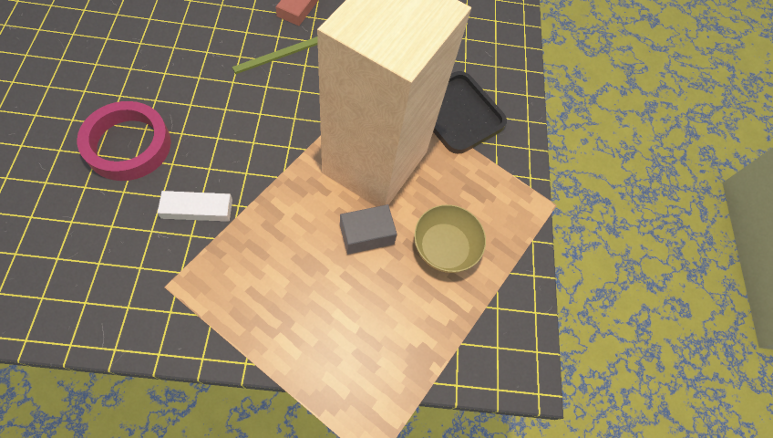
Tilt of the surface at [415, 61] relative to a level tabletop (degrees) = 0
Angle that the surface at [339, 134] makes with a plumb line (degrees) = 0
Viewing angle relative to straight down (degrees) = 25
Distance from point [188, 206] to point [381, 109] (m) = 0.28
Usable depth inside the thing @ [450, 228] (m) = 0.03
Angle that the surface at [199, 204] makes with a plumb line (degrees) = 90
